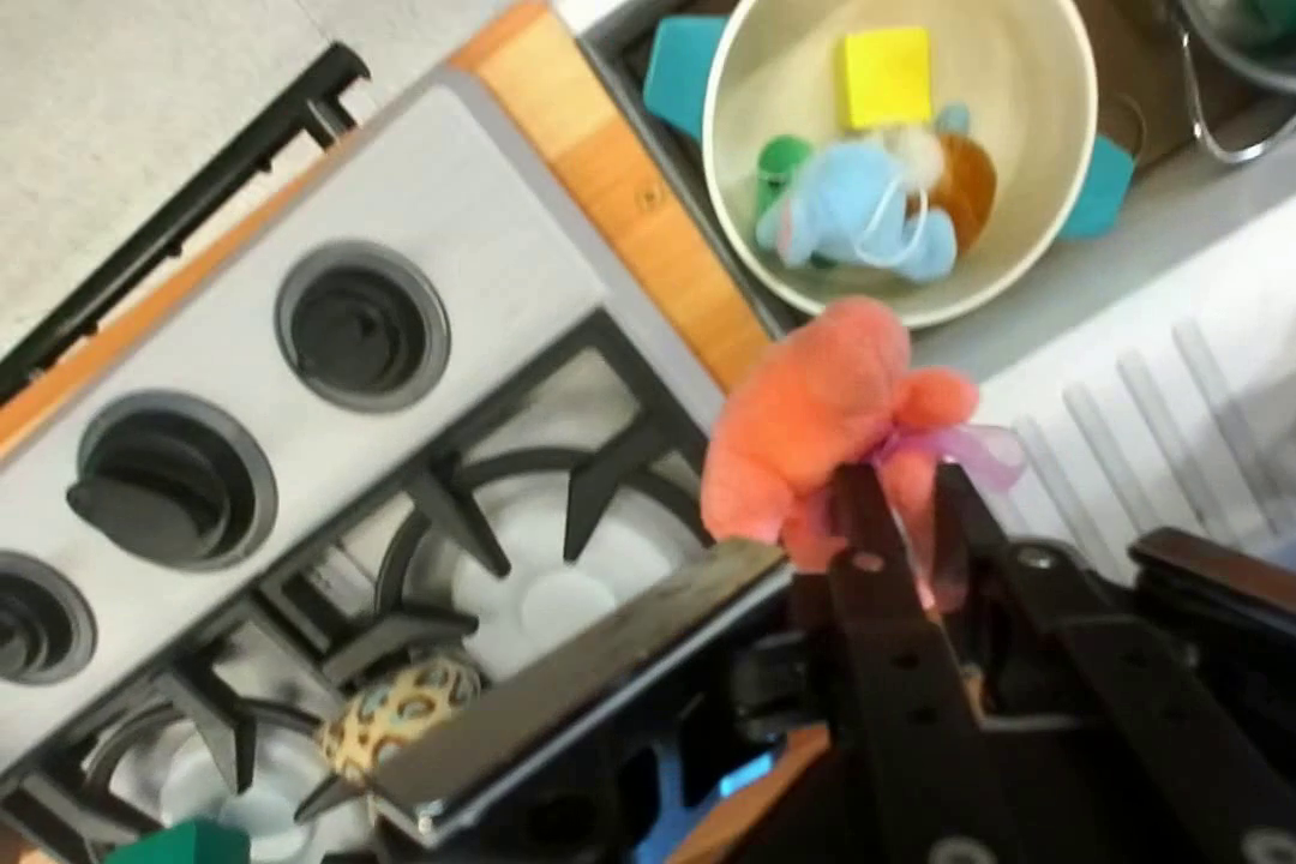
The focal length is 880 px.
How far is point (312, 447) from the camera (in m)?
0.263
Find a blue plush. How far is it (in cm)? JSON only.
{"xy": [858, 198], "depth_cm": 26.6}
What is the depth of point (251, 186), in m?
0.320
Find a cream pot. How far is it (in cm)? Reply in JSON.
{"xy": [1020, 72], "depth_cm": 30.5}
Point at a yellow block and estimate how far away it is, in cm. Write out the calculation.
Position in the image: (888, 77)
Endpoints: (836, 81), (931, 76)
Size in pixels = sqrt((931 - 836)**2 + (81 - 76)**2) = 95 px
Actual size ~ 3.2 cm
Depth = focal length * actual size / size in pixels = 880 * 3.2 / 95 = 29.6 cm
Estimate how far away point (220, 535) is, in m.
0.261
